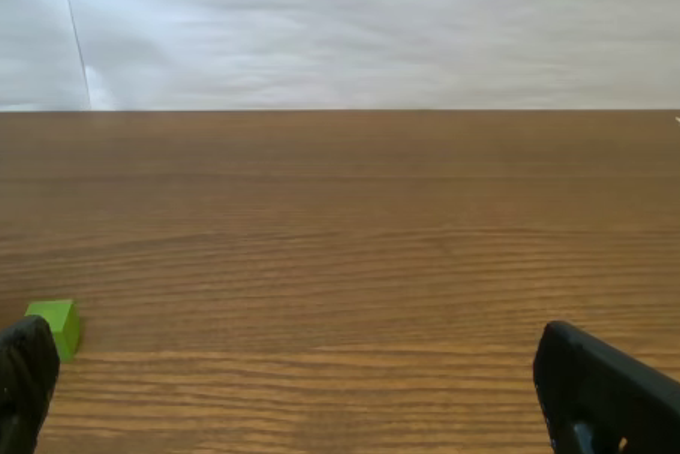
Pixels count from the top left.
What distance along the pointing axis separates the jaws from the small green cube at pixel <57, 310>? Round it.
16cm.

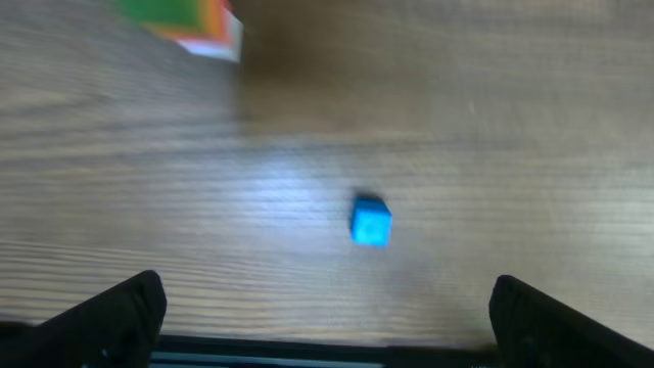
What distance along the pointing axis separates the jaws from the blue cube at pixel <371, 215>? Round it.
13cm.

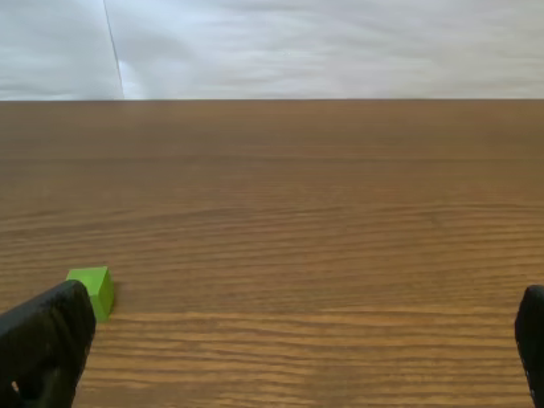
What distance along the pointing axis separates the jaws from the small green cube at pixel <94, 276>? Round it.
16cm.

